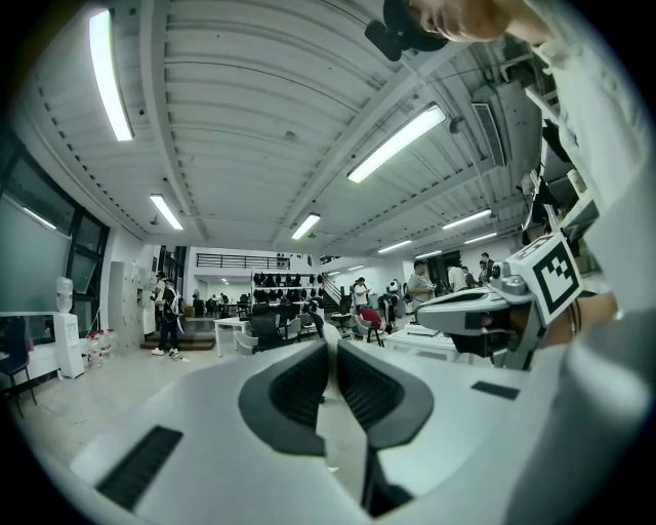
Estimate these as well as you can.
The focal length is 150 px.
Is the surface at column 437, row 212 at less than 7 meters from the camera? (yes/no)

Yes

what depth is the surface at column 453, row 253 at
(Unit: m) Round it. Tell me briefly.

About 4.9 meters from the camera.

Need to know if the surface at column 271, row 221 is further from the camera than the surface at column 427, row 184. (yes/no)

Yes

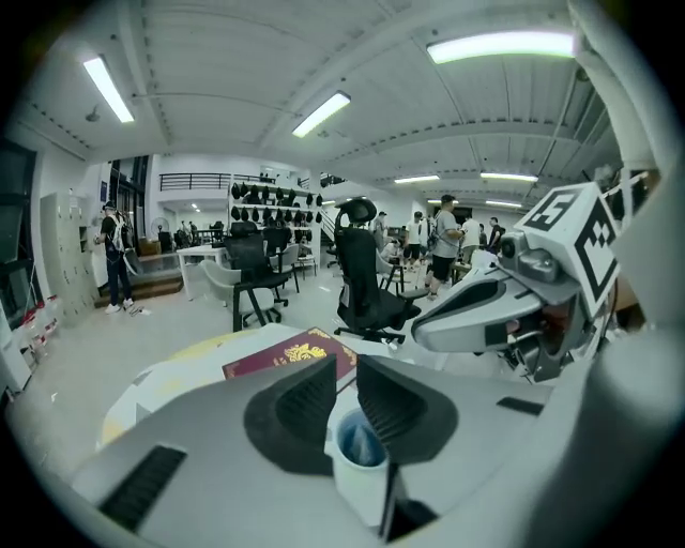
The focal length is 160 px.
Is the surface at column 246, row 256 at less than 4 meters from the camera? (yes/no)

Yes

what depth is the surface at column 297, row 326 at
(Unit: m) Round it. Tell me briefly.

About 1.7 meters from the camera.

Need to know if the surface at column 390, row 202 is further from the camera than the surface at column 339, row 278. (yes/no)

Yes

